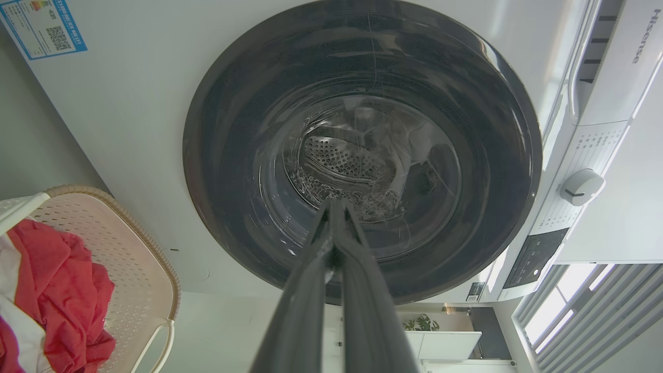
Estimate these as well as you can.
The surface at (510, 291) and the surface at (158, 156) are 72.5 centimetres apart.
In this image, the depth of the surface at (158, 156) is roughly 41.7 centimetres.
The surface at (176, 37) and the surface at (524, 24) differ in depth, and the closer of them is the surface at (524, 24).
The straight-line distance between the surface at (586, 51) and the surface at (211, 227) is 58.2 centimetres.
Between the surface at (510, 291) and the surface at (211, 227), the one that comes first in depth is the surface at (211, 227).
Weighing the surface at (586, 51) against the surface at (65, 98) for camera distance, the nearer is the surface at (586, 51).
